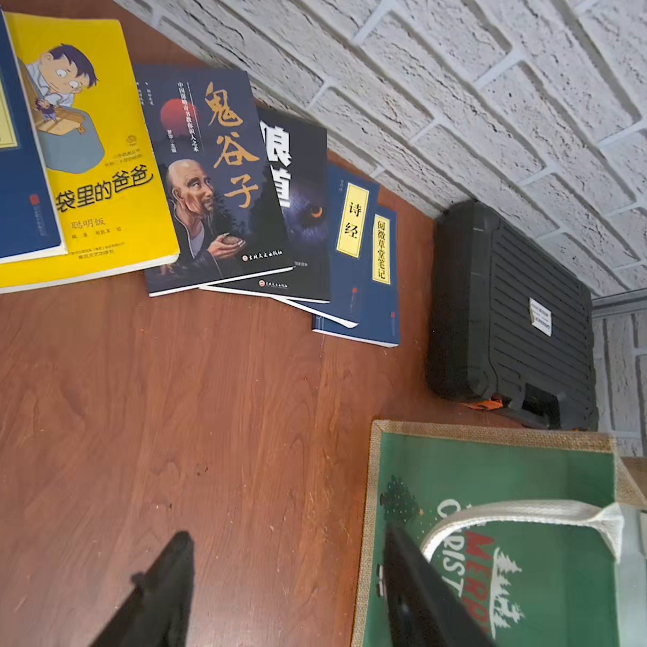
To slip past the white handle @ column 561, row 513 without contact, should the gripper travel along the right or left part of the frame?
Left.
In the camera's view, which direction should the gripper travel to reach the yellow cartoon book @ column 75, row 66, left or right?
Left.
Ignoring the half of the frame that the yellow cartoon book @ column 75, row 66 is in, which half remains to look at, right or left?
Right.
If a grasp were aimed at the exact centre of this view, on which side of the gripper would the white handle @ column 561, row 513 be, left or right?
Right.
